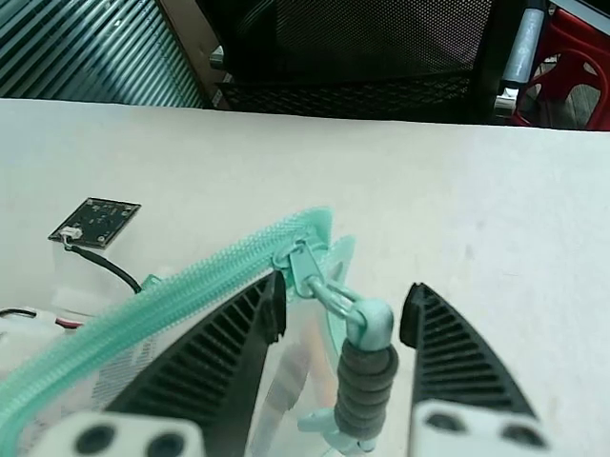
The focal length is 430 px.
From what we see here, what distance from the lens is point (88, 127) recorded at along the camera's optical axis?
1.368ft

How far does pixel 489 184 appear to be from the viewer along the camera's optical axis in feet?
1.131

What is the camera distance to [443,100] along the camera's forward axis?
68.7 centimetres

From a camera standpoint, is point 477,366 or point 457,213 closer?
point 477,366

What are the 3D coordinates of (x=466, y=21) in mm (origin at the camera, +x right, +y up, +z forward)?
(204, 282, 586)

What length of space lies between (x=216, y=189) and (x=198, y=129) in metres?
0.072

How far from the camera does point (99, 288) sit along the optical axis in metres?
0.336

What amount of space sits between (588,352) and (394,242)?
0.146m

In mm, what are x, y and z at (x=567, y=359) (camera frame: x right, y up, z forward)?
(163, -85, 280)

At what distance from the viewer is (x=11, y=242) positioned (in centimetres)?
36.4

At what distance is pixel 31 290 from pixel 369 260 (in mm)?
266

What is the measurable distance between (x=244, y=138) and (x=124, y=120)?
124 millimetres

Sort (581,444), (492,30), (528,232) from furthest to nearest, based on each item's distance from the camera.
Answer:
(492,30) → (528,232) → (581,444)

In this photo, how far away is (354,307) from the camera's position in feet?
0.442

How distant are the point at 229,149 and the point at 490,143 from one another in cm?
22.6

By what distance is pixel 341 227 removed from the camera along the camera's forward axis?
1.115 ft

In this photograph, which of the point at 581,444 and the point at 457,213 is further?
the point at 457,213

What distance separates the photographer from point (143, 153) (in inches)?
15.53

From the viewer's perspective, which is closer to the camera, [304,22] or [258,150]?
[258,150]

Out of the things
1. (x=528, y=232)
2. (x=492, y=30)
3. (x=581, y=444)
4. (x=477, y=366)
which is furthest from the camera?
(x=492, y=30)

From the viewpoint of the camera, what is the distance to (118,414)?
0.079 meters

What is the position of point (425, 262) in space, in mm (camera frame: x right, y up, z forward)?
(82, -25, 320)

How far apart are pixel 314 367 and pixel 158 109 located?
0.943 ft
